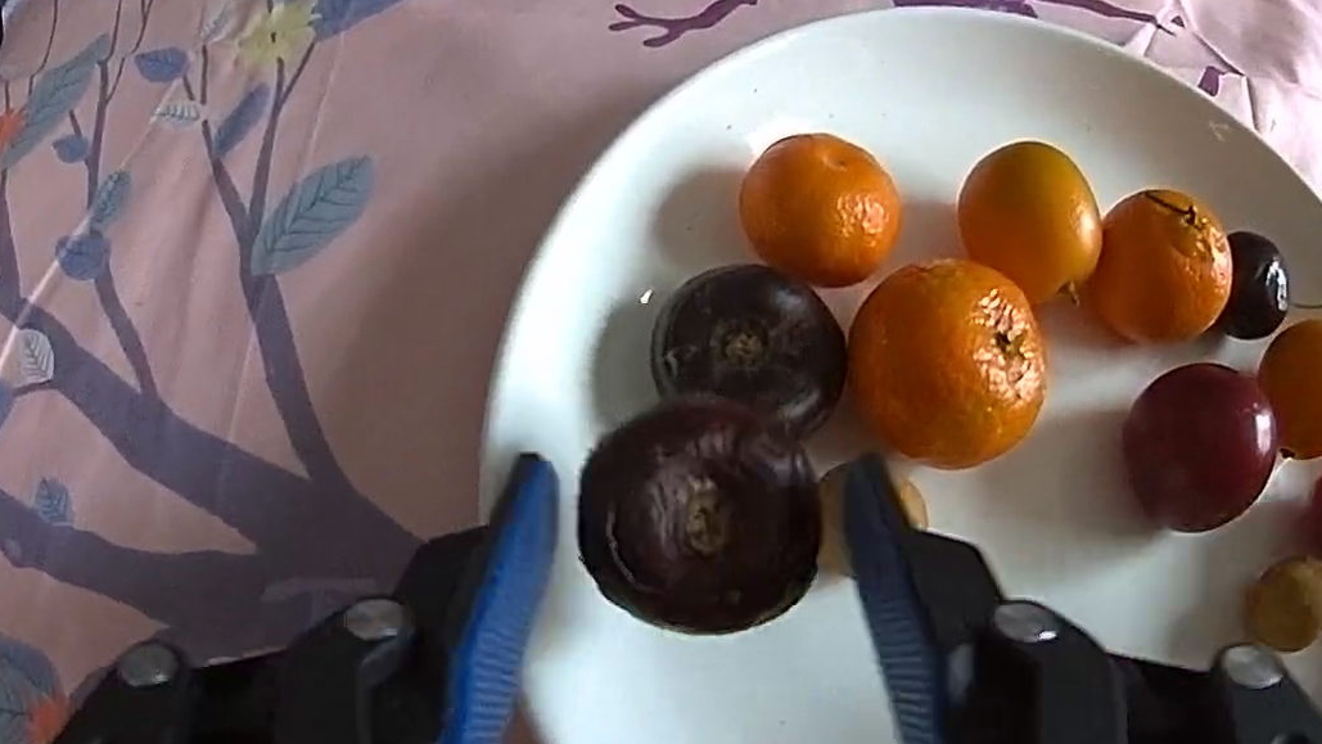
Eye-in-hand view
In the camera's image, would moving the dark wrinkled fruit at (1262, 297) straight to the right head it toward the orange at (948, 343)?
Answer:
No.
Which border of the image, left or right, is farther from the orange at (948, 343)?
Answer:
Left.
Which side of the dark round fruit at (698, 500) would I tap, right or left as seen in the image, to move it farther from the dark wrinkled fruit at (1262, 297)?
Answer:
Right.
